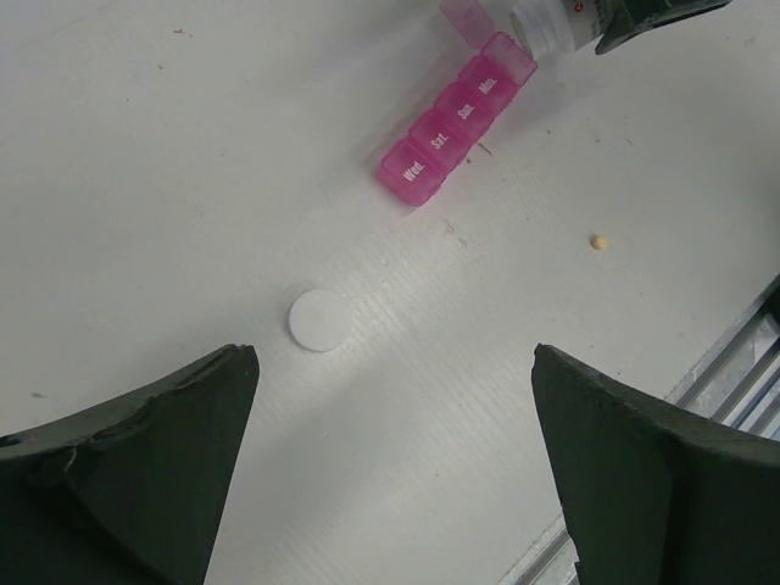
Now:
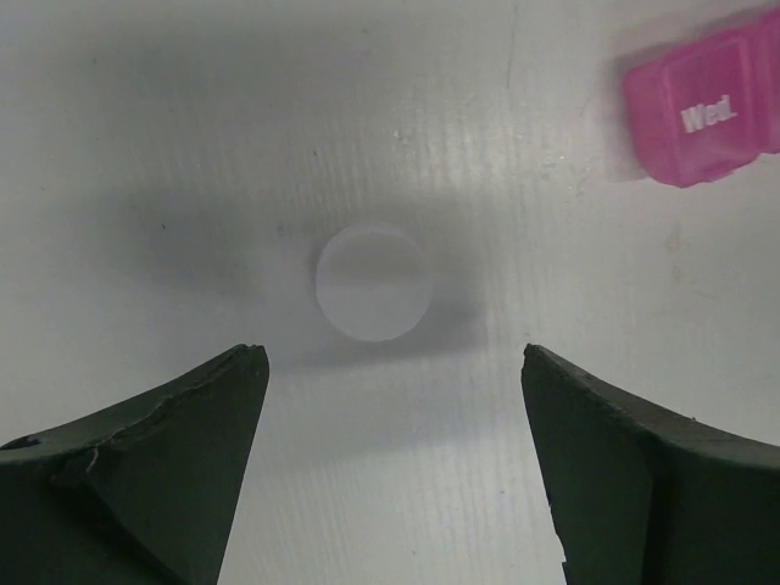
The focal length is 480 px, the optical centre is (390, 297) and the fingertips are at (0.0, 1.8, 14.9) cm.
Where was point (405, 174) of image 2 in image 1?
[306, 263]
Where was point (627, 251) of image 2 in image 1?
[431, 244]
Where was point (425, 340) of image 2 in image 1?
[361, 336]
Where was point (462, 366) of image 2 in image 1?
[388, 340]
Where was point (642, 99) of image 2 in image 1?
[389, 179]
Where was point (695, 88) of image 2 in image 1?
[402, 164]
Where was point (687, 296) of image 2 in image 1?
[475, 249]
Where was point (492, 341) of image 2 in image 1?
[396, 319]
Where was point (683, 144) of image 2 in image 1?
[413, 186]
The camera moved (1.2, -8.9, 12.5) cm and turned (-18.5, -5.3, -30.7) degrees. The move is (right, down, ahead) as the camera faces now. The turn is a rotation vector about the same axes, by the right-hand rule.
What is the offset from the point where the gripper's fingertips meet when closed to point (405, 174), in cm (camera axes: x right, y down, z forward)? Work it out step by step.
In image 1: (306, 263)
Lens distortion: small
Without the rotation = (306, 263) rotated by (18.5, 5.3, 30.7) degrees = (418, 76)
Parallax in y = 76 - 174 = -98 px
Pixels from centre = 76 - 297 = -221 px
Depth = (focal length * move down - pixels from centre * move ahead) / parallax = (480 * (-8.9) - (-221) * 12.5) / (-98) = (-4272 - (-2762.5)) / (-98) = -1509.5 / (-98) = 15.4 cm
Right of the camera = (x - centre x) * depth / focal length = (405 - 390) * 15.4 / 480 = 0.5 cm
Down from the camera = (y - centre y) * depth / focal length = (174 - 297) * 15.4 / 480 = -3.9 cm
Offset = (right, down, depth) - fingertips = (0.5, -3.9, 15.4) - (0.0, 1.8, 14.9) = (0.5, -5.7, 0.5) cm
Would closing now pinch that exact spot? no
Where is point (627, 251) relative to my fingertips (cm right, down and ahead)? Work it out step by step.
In image 1: (431, 244)
Lens distortion: small
Without the rotation = (431, 244) rotated by (18.5, 5.3, 30.7) degrees = (547, 126)
Parallax in y = 126 - 251 = -125 px
Pixels from centre = 126 - 297 = -171 px
Depth = (focal length * move down - pixels from centre * move ahead) / parallax = (480 * (-8.9) - (-171) * 12.5) / (-125) = (-4272 - (-2137.5)) / (-125) = -2134.5 / (-125) = 17.1 cm
Right of the camera = (x - centre x) * depth / focal length = (627 - 390) * 17.1 / 480 = 8.4 cm
Down from the camera = (y - centre y) * depth / focal length = (251 - 297) * 17.1 / 480 = -1.6 cm
Offset = (right, down, depth) - fingertips = (8.4, -1.6, 17.1) - (0.0, 1.8, 14.9) = (8.4, -3.4, 2.2) cm
Would closing now pinch that exact spot? no
